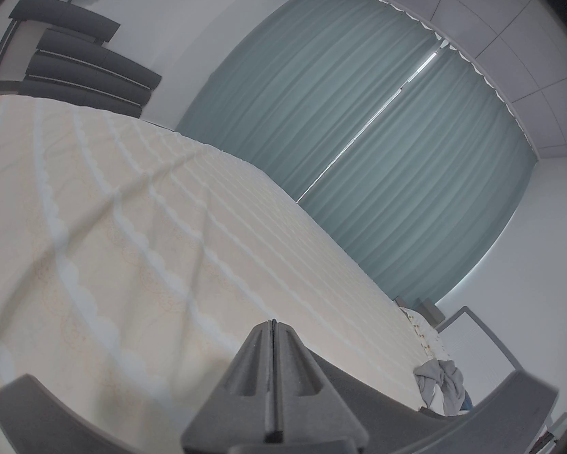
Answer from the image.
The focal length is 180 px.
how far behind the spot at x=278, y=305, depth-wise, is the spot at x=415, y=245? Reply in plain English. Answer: 4 feet behind.
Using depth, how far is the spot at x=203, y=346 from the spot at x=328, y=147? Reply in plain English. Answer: roughly 5 feet
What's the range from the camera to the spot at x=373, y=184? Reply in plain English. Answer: The depth is 5 feet.
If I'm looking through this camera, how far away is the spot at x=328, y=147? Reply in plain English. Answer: Maybe 5 feet.
